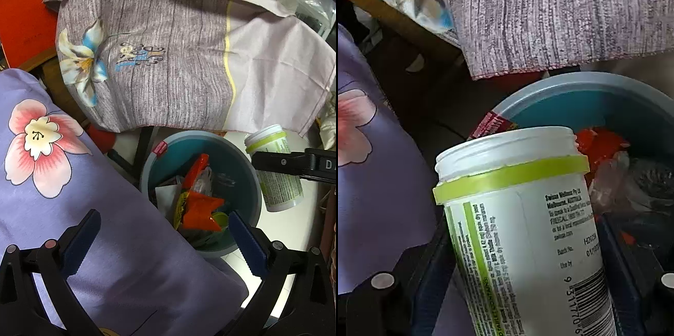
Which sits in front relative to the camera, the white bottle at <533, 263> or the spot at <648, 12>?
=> the white bottle at <533, 263>
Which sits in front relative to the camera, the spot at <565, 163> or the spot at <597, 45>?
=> the spot at <565, 163>
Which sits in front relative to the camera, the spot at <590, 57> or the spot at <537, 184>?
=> the spot at <537, 184>
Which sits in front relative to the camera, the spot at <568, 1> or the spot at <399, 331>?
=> the spot at <399, 331>
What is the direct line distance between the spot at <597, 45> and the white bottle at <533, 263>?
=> 22.0 cm or so.
